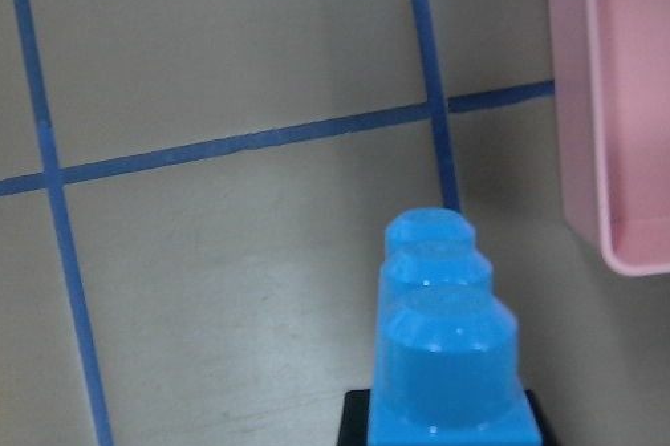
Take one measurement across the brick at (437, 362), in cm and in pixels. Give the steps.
True size ≈ 3.1 cm
Edges: (374, 362), (518, 362)
Size in the image = 518 − 374 = 144 px
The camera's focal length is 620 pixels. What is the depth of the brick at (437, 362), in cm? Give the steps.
Distance = focal length × true size ÷ size in the image = 620 × 3.1 ÷ 144 = 13.3 cm
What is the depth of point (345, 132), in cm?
37.0
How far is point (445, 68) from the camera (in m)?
0.367
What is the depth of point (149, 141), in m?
0.371
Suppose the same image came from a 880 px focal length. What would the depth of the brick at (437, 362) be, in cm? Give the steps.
Distance = focal length × true size ÷ size in the image = 880 × 3.1 ÷ 144 = 18.9 cm
